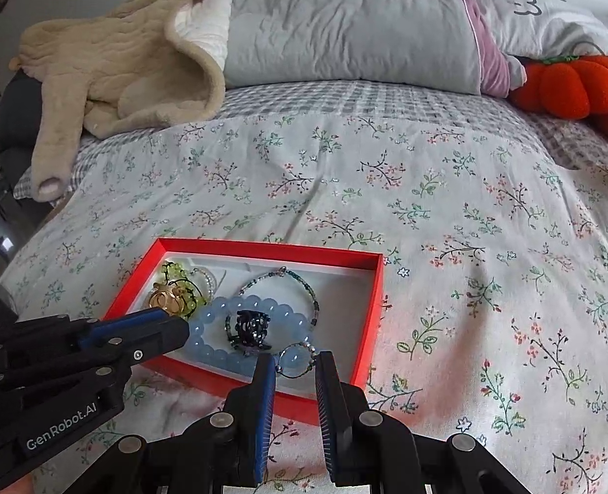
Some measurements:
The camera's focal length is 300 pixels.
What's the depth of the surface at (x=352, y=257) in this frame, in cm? 17.6 centimeters
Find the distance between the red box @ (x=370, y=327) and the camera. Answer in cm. 14.8 centimeters
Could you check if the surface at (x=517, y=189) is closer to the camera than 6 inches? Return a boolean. False
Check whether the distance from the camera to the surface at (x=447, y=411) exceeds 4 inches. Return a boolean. True
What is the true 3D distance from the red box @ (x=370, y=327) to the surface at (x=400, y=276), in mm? 89 millimeters
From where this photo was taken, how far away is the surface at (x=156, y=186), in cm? 44.5 centimeters
